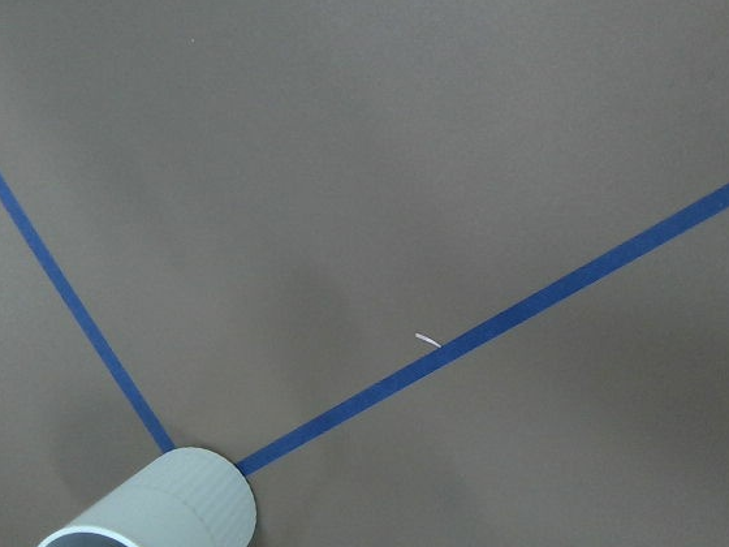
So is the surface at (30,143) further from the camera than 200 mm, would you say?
yes
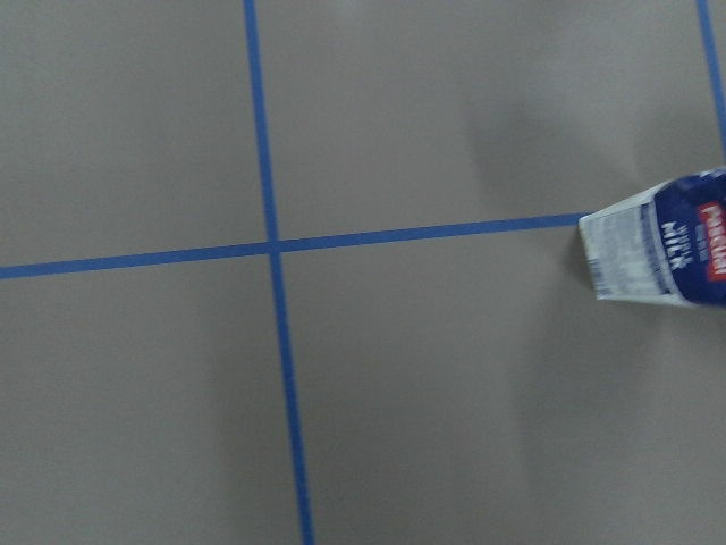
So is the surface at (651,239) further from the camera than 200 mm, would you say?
yes
